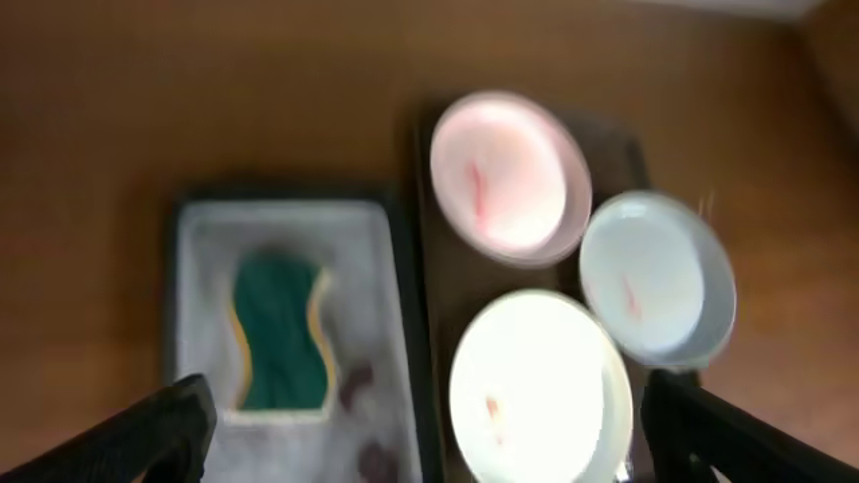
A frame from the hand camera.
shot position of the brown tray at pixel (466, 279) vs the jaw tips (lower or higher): higher
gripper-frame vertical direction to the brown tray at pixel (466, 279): down
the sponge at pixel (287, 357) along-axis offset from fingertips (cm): 20.1
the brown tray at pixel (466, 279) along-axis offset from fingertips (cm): 29.7
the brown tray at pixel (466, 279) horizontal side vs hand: right
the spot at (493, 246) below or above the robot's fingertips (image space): above
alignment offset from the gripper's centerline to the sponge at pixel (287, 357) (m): 0.115 left, then 0.164 down
